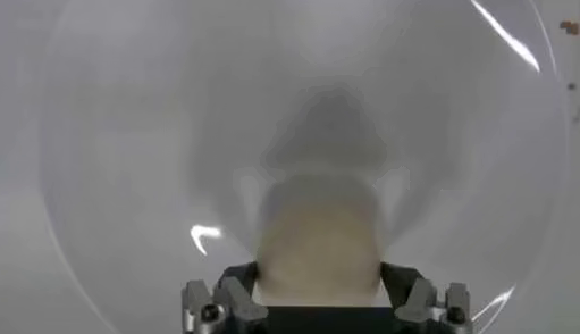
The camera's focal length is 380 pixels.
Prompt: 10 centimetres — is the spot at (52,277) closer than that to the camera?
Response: no

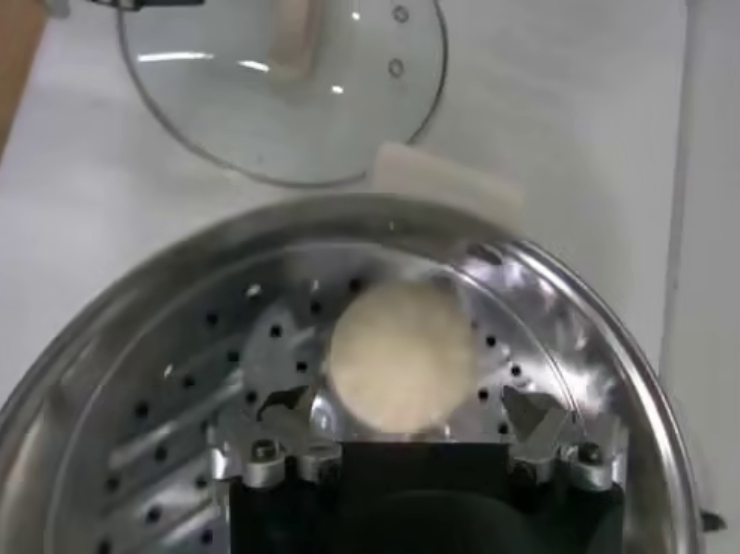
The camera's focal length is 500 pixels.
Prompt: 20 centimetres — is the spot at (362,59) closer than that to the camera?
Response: no

